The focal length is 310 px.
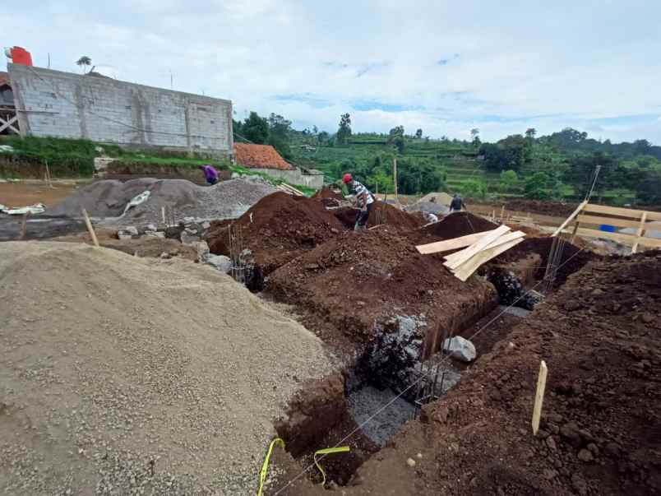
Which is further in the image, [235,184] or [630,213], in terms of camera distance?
[235,184]

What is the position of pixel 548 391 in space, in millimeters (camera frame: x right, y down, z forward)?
(1862, 1227, 2654)

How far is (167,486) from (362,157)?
43383 millimetres

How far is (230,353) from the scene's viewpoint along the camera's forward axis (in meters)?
2.93

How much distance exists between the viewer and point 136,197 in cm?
1046

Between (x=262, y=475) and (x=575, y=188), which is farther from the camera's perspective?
(x=575, y=188)

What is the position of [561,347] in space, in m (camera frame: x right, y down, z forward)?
(2.38, 1.02, 3.20)

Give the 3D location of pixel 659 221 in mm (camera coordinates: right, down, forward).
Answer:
(6853, -548, 6477)

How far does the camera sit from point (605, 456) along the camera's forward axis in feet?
6.84

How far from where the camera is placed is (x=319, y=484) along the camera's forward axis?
2301 mm

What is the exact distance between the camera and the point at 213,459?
2.14 m

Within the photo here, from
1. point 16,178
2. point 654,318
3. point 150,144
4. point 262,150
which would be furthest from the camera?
point 262,150

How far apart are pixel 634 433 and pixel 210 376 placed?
10.3 feet

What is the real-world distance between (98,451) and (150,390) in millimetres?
445

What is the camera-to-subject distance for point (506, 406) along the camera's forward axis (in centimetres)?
259

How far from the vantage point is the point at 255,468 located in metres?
2.20

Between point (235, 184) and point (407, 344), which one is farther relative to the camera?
point (235, 184)

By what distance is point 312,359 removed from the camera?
332 cm

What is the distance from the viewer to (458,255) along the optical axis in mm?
6082

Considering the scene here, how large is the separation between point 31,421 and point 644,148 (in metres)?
80.9

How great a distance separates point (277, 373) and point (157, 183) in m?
10.4

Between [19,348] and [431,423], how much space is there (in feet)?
10.5

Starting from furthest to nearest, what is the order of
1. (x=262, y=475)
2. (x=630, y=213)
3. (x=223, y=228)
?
(x=223, y=228) → (x=630, y=213) → (x=262, y=475)
